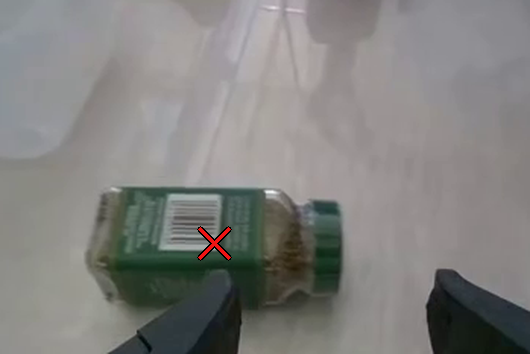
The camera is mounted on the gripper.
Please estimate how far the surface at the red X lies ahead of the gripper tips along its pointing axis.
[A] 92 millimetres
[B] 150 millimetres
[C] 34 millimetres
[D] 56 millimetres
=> [A] 92 millimetres
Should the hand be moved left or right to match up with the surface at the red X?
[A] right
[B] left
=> [B] left
